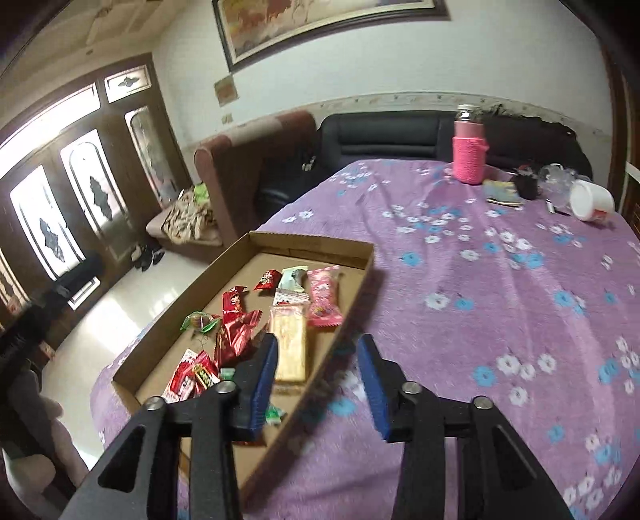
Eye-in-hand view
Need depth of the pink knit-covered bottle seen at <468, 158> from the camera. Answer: 42.7 centimeters.
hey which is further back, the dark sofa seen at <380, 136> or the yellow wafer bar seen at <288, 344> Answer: The dark sofa.
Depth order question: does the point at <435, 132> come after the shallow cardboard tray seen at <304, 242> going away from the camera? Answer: Yep.
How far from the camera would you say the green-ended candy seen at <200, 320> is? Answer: 26.9 centimeters.
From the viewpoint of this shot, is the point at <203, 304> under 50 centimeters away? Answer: Yep.
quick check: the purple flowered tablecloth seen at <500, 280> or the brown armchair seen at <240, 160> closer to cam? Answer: The purple flowered tablecloth.
